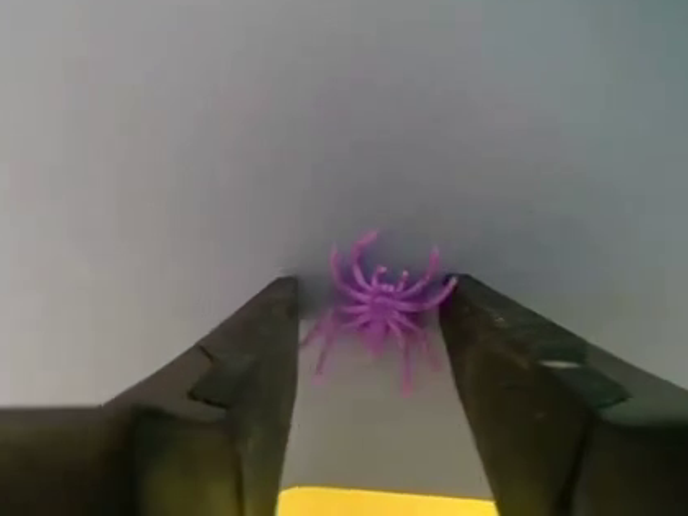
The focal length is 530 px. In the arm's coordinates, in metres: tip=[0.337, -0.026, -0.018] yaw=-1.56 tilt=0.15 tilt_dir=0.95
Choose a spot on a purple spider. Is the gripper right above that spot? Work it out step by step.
Purple spider: pixel (380, 310)
Going straight down, the gripper lands at: (373, 309)
Offset right in the image ≈ 0.001 m
Offset up in the image ≈ 0.006 m
Image right, in the arm's axes = (cos(yaw), sin(yaw)) = (cos(-1.56), sin(-1.56)) = (0.011, -1.000)
Image up, in the arm's axes = (-sin(yaw), cos(yaw)) = (1.000, 0.011)
Move = offset right · image right + offset up · image up = 0.001 · (0.011, -1.000) + 0.006 · (1.000, 0.011) = (0.006, -0.001) m
New position = tip + move = (0.337, -0.026) + (0.006, -0.001) = (0.343, -0.027) m
Length of the move = √(0.006² + (-0.001)²) = 0.006 m
Lined up (within 0.02 m)? 0.006 < 0.02, so yes
